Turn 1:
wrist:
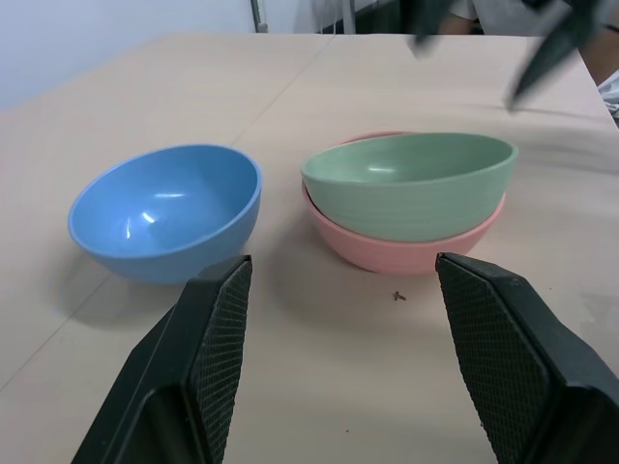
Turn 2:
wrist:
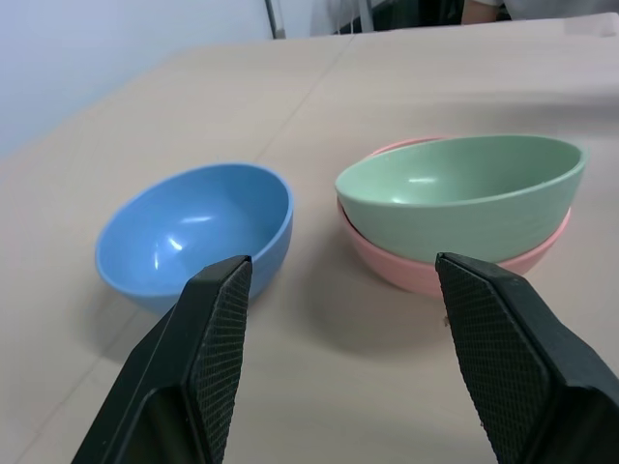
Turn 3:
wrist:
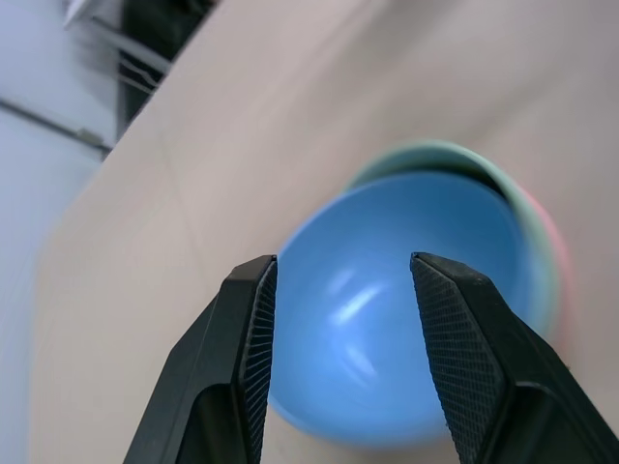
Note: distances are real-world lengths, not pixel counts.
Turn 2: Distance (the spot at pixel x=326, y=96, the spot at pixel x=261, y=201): 11.8 inches
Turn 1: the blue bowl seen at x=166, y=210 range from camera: 13.1 inches
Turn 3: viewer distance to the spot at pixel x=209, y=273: 15.6 inches
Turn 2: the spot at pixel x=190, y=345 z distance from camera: 2.5 inches
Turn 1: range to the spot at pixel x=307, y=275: 10.8 inches
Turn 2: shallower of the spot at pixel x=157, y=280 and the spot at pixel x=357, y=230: the spot at pixel x=357, y=230
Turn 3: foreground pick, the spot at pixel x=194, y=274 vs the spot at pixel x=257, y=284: the spot at pixel x=257, y=284
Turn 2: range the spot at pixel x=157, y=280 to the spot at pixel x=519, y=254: 9.4 inches
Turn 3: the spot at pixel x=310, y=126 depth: 14.4 inches
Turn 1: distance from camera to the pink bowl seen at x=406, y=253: 9.0 inches
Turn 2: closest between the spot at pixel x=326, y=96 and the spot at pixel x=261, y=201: the spot at pixel x=261, y=201
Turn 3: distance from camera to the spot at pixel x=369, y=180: 11.1 inches
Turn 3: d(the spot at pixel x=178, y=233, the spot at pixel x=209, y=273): 3.6 inches
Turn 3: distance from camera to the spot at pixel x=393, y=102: 12.2 inches
